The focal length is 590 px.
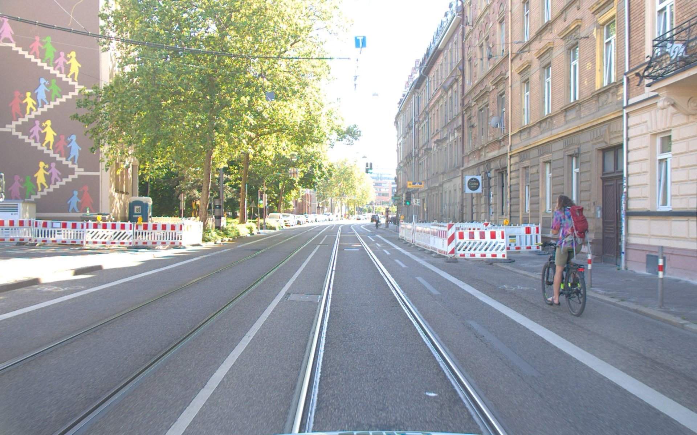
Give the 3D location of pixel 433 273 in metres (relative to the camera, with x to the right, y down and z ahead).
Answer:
(2.04, 1.46, 14.99)

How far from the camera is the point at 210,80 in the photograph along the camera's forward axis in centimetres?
3033

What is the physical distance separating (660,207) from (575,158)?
5885mm

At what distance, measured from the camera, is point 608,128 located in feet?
56.2

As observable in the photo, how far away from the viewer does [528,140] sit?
24.6m

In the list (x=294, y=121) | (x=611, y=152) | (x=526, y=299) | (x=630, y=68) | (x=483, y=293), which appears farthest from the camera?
(x=294, y=121)

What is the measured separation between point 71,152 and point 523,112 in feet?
76.0

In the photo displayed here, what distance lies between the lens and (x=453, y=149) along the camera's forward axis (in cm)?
4144

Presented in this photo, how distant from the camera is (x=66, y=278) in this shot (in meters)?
14.0

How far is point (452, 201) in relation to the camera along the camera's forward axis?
41.9m

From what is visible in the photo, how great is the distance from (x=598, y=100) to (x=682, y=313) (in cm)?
1058

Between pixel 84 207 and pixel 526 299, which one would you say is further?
pixel 84 207

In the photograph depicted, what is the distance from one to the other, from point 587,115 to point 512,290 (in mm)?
9310

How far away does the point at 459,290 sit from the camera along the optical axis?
11664mm

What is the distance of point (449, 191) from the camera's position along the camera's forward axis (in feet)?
143

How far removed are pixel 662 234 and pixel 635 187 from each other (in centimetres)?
165

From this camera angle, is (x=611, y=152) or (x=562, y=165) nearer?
(x=611, y=152)

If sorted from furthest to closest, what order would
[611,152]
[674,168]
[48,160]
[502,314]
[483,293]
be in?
[48,160]
[611,152]
[674,168]
[483,293]
[502,314]

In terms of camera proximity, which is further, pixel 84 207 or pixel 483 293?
pixel 84 207

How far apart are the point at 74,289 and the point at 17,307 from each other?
220 centimetres

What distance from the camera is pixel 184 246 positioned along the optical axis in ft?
85.0

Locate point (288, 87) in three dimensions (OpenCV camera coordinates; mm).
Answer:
(-3440, -6345, 30845)

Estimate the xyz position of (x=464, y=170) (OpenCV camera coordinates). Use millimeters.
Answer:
(7055, -2616, 37365)
